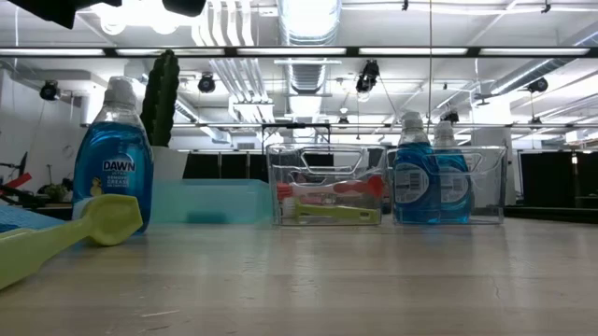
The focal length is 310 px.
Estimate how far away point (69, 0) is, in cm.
33.3
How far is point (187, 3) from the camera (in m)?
0.349
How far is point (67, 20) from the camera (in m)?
0.356
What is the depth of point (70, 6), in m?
0.346
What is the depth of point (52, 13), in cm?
34.3
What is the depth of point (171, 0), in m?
0.350
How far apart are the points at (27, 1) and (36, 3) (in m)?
0.038
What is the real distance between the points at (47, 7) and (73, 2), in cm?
3.1
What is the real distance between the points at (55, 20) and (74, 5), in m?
0.028
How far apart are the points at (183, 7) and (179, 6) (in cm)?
0.6
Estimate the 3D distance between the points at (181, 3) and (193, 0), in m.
0.033
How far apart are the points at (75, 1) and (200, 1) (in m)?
0.132
